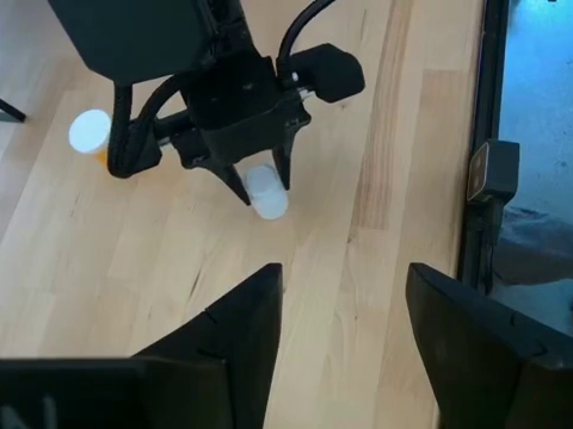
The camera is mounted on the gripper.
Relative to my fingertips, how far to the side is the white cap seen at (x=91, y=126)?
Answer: Approximately 8.7 in to the left.
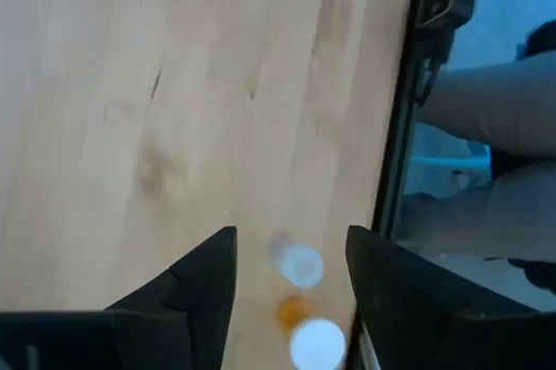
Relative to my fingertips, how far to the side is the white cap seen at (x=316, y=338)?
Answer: Approximately 1.4 in to the right.
